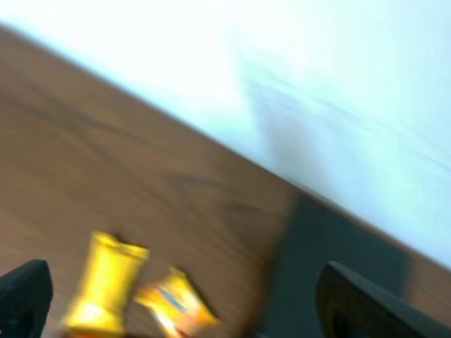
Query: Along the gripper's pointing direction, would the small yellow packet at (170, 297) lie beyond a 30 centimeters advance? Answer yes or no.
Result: no
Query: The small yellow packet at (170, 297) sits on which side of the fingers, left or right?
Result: left
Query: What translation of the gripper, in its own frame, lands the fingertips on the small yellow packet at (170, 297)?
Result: 1.4 centimeters to the left, then 23.2 centimeters down, then 19.4 centimeters forward
